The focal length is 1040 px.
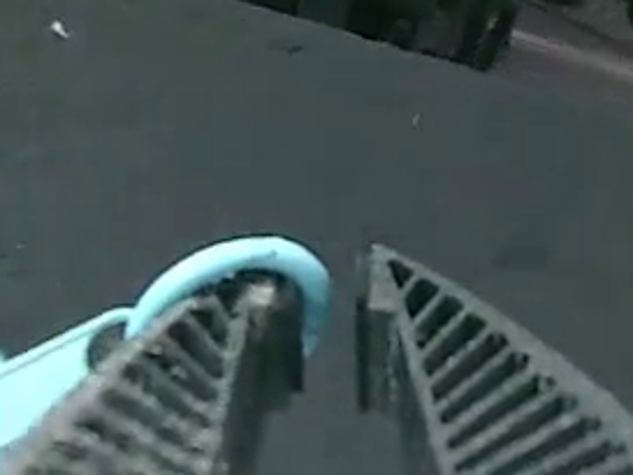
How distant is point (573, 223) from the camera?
339 millimetres

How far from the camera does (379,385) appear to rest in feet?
0.414

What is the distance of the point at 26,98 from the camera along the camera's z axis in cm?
36.9

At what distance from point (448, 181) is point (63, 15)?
159 mm

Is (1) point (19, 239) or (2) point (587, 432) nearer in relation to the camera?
(2) point (587, 432)

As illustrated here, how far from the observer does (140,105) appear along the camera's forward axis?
0.369 meters

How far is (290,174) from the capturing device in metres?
0.350

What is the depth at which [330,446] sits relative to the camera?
11.45 inches

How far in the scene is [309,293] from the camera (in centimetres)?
13.2

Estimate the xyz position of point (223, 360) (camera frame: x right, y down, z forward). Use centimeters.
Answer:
(-1.0, 1.3, 11.5)

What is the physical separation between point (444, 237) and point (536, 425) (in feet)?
0.768

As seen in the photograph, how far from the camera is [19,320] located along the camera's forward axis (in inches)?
12.36

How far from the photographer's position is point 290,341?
127 millimetres

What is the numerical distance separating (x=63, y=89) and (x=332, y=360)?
0.463 ft

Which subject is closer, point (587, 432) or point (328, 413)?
point (587, 432)

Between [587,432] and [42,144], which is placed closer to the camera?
[587,432]

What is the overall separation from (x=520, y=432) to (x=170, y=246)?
23.9 cm

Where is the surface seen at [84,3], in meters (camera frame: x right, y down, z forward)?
(-0.087, -0.088, 0.402)

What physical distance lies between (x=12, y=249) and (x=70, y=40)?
0.095 metres

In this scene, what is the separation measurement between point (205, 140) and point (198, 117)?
0.44 inches

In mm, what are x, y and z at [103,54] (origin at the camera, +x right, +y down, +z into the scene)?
(-76, -66, 384)
